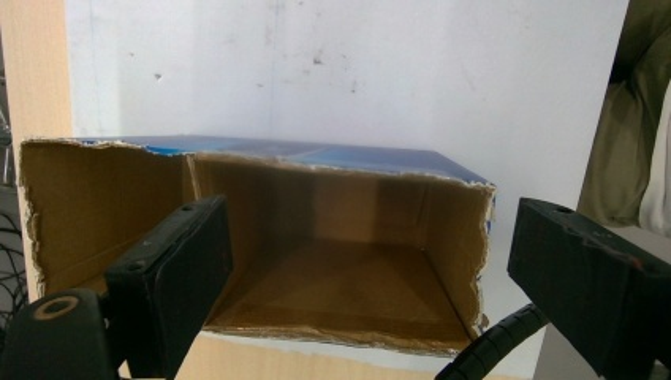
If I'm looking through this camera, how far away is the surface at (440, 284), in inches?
The camera is 10.1 inches from the surface at (440, 284).
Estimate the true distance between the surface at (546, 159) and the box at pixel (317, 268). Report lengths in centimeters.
About 23.2 centimeters, straight-line.
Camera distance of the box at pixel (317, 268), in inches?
That's 10.9 inches.
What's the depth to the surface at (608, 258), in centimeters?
Around 6.5 centimeters.
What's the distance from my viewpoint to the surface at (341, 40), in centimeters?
Looks like 30.9 centimeters.
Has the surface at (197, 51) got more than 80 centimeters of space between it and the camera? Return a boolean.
false
